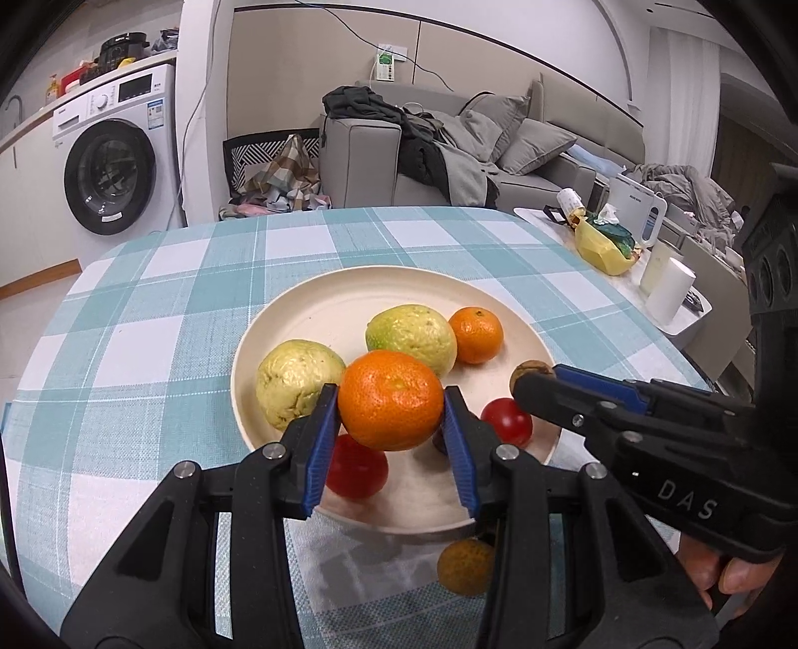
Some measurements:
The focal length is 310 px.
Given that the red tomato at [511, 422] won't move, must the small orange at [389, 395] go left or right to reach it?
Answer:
right
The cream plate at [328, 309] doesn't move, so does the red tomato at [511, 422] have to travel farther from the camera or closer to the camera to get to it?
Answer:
farther
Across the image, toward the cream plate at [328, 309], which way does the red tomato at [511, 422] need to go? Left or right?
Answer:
left
